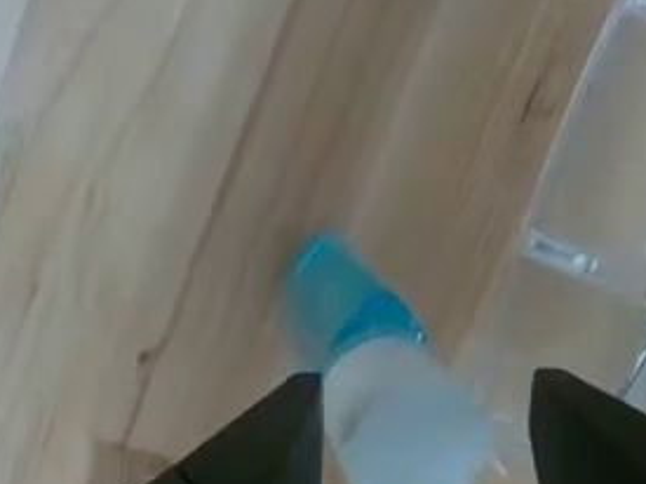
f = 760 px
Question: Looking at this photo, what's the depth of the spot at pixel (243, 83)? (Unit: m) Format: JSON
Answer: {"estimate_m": 0.185}

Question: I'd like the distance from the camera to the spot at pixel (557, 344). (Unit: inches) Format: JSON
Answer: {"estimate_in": 8.5}

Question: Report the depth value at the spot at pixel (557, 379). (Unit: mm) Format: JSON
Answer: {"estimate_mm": 100}

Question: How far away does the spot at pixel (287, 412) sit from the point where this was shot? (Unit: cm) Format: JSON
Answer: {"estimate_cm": 8.9}

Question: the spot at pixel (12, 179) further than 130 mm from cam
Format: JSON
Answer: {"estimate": true}

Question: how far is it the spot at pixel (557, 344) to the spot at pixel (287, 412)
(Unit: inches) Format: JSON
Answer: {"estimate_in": 5.8}

